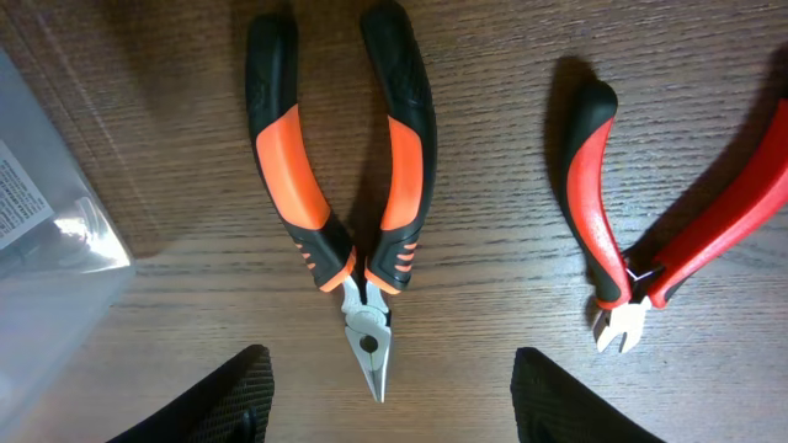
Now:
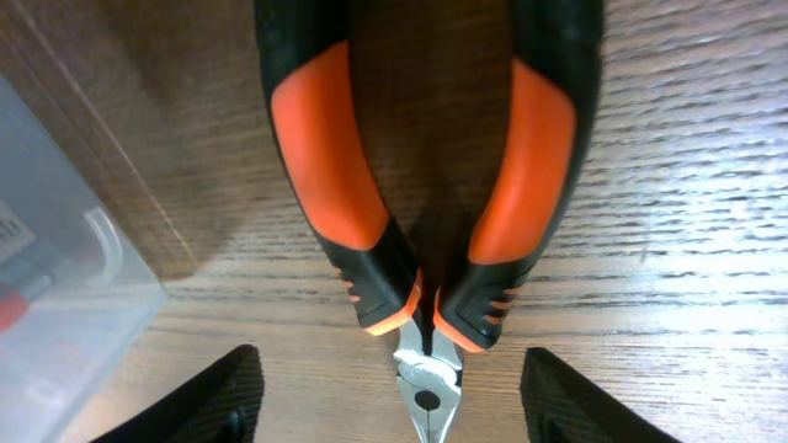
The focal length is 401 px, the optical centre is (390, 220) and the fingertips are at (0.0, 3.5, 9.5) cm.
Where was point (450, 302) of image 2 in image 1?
[374, 259]
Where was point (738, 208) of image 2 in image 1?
[519, 199]
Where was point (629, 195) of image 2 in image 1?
[462, 191]
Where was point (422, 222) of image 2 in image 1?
[343, 207]
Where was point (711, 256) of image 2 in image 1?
[510, 229]
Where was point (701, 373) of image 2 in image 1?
[518, 309]
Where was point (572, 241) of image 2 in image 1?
[434, 221]
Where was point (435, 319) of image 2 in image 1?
[366, 274]
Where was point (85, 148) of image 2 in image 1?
[86, 149]
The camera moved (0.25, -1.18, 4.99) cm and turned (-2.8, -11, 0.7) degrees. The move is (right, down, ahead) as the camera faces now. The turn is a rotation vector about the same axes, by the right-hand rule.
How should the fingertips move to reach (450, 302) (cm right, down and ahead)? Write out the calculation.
Same point in image 1: (374, 259)
Lens distortion: small
Corrected for the turn = (374, 259) rotated by (2.8, 11, -0.7) degrees = (452, 239)
Disparity in y = 239 − 302 = -63 px
Pixels from centre = 239 − 220 = 19 px
Depth = (focal length × move down − pixels from centre × move ahead) / disparity = (401 × (-1.18) − 19 × 4.99) / (-63) = (-473.18 − 94.81) / (-63) = -567.99 / (-63) = 9.0 cm
Right of the camera = (x − centre x) × depth / focal length = (450 − 390) × 9.0 / 401 = 1.3 cm
Down from the camera = (y − centre y) × depth / focal length = (302 − 220) × 9.0 / 401 = 1.8 cm
From the fingertips = (right, down, depth) − fingertips = (1.3, 1.8, 9.0) − (0.0, 3.5, 9.5) = (1.3, -1.7, -0.5) cm
Between the fingers? maybe
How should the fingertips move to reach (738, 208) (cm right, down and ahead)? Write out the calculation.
Same point in image 1: (519, 199)
Lens distortion: small
Corrected for the turn = (519, 199) rotated by (2.8, 11, -0.7) degrees = (611, 174)
Disparity in x = 611 − 738 = -127 px
Pixels from centre = 611 − 390 = 221 px
Depth = (focal length × move right − pixels from centre × move ahead) / disparity = (401 × 0.25 − 221 × 4.99) / (-127) = (100.25 − 1102.79) / (-127) = -1002.54 / (-127) = 7.9 cm
Right of the camera = (x − centre x) × depth / focal length = (738 − 390) × 7.9 / 401 = 6.9 cm
Down from the camera = (y − centre y) × depth / focal length = (208 − 220) × 7.9 / 401 = -0.2 cm
From the fingertips = (right, down, depth) − fingertips = (6.9, -0.2, 7.9) − (0.0, 3.5, 9.5) = (6.9, -3.7, -1.6) cm
Between the fingers? no
